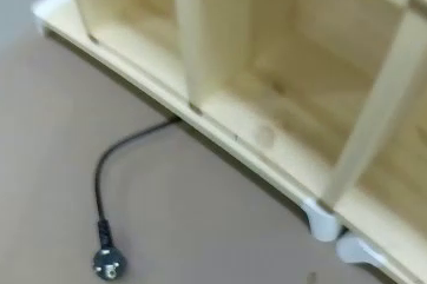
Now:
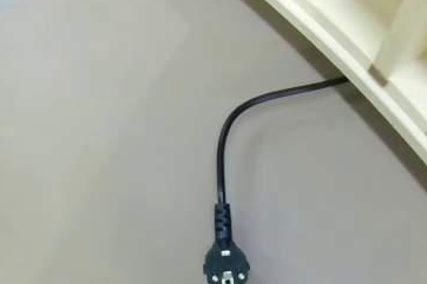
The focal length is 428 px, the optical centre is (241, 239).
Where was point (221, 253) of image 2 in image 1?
[102, 253]
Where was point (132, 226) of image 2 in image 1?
[46, 250]
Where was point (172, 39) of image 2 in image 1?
[61, 115]
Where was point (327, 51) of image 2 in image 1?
[160, 100]
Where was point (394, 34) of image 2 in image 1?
[189, 76]
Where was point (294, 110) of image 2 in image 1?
[149, 148]
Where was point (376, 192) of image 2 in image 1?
[216, 193]
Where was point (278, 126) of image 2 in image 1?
[139, 162]
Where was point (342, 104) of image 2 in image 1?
[184, 136]
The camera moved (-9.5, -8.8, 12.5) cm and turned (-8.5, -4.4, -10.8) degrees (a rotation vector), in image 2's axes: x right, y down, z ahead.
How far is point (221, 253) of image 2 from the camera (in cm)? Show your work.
Match in image 1: (102, 253)
Lens distortion: too large to triangulate
Estimated depth ≈ 32.5 cm
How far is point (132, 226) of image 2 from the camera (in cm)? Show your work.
Match in image 1: (46, 250)
Lens distortion: too large to triangulate
Estimated depth ≈ 36.5 cm
